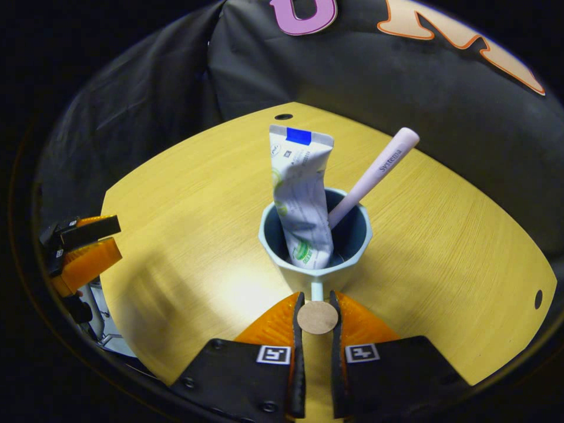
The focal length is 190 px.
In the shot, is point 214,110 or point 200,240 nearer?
point 200,240

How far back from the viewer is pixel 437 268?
0.558ft

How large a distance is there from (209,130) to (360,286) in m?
0.64

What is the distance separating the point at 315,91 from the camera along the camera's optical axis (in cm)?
44.5

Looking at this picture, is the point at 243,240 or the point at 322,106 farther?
the point at 322,106

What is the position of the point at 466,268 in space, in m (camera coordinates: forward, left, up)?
(0.152, -0.248, -0.090)

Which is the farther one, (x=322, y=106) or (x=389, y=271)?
(x=322, y=106)

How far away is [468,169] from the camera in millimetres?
233

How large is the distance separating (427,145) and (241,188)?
40.0cm

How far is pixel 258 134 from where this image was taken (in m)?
0.45

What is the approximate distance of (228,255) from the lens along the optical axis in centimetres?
24.4

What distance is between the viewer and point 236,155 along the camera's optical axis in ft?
1.31

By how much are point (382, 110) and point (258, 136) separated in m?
0.31

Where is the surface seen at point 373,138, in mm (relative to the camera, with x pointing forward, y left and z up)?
(373, -207, 199)

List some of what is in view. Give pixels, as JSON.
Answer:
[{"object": "white toothpaste tube", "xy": [299, 194]}, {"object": "pale pink toothbrush", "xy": [375, 170]}]

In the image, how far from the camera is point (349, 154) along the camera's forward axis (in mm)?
341

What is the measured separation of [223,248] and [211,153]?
11.86 inches

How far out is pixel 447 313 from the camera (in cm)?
12.6
